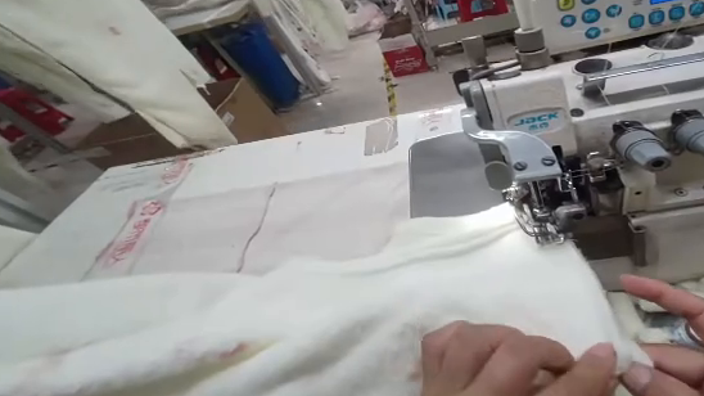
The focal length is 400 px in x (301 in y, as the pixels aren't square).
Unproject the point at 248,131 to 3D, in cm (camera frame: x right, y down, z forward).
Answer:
(-44.0, -40.0, 187.1)

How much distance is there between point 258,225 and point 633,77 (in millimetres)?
489

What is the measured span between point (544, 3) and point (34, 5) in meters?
0.694

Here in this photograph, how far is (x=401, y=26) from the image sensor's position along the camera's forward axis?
2332 millimetres

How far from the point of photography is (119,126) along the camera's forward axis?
1997 mm

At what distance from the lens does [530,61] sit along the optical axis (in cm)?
20.7

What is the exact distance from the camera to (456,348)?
0.197 meters

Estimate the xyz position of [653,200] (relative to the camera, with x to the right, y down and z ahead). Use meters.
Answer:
(0.195, 0.005, 0.232)

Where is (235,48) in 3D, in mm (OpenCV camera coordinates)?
(-658, -1135, 2328)

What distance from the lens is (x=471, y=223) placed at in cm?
28.5

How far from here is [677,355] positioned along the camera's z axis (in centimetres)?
18.4

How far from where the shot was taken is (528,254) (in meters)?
0.252

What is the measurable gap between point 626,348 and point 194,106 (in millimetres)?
789

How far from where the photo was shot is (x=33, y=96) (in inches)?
201.39

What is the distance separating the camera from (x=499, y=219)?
277mm
